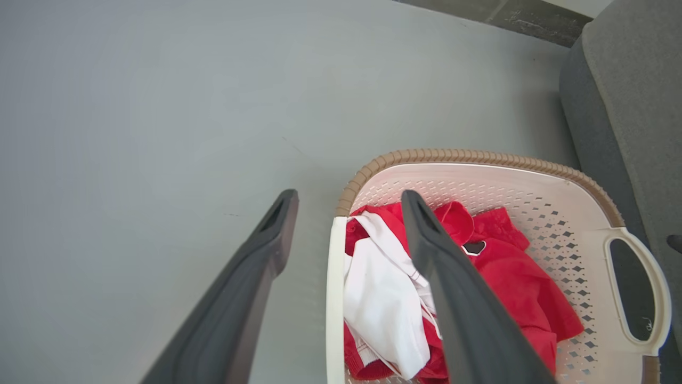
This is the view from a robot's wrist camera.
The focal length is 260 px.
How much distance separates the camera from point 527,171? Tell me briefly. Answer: I'd estimate 23.1 centimeters.
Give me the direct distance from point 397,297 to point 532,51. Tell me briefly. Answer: Roughly 49.1 centimeters.
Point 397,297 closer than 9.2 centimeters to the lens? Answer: No.
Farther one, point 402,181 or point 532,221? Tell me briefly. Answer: Point 532,221 is the more distant one.
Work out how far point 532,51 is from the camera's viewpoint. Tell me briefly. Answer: Approximately 44.3 centimeters.
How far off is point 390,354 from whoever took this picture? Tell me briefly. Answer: About 20.1 centimeters from the camera.
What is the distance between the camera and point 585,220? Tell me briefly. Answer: 23.9 centimeters, roughly.
